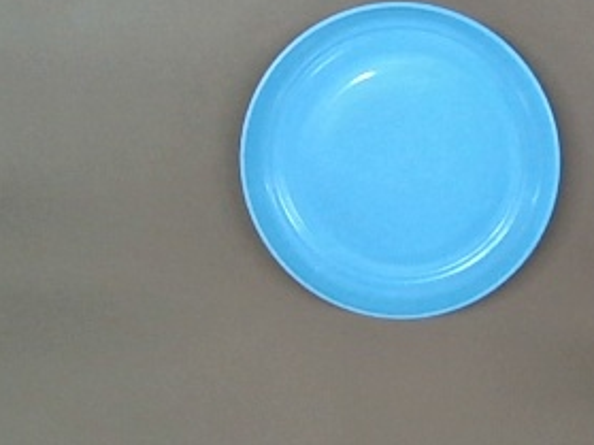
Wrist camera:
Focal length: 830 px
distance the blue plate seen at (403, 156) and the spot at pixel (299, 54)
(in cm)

9.1cm

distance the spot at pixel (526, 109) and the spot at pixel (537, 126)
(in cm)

1.2cm

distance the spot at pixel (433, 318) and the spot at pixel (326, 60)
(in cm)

18.3cm

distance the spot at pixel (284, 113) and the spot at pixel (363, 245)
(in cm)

9.9cm

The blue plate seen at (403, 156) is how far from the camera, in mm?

522mm

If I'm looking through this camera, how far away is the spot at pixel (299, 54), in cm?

51.0cm

